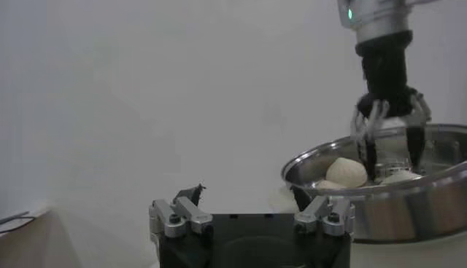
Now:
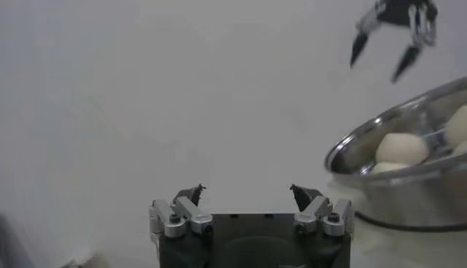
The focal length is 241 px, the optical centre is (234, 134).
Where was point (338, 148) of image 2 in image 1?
[296, 160]
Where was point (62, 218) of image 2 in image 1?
[23, 168]
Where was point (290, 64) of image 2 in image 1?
[276, 75]
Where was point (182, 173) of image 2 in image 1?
[153, 151]
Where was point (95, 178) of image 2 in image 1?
[66, 137]
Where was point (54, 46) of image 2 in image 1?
out of view
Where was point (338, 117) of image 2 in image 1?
[306, 133]
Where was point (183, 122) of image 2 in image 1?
[165, 103]
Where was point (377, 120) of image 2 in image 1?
[333, 144]
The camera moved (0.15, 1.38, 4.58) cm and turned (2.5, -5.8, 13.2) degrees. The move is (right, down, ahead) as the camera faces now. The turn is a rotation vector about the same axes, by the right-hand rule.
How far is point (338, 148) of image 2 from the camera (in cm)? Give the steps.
Match in image 1: (296, 160)
Lens distortion: small
Without the rotation = (296, 160) rotated by (-2.5, 5.8, -13.2) degrees = (329, 153)
Parallax in x = 329 − 338 = -9 px, too small to triangulate
Estimated depth ≈ 42.2 cm
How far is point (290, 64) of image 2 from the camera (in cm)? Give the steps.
Match in image 1: (276, 75)
Lens distortion: small
Without the rotation = (276, 75) rotated by (-2.5, 5.8, -13.2) degrees = (287, 74)
Parallax in y = 74 − 64 = 10 px
Pixels from centre = 74 − 134 = -60 px
Depth = (focal length × move down − pixels from centre × move ahead) ÷ parallax = (241 × 1.38 − (-60) × 4.58) ÷ 10 = (332.58 − (-274.8)) ÷ 10 = 607.38 ÷ 10 = 60.7 cm
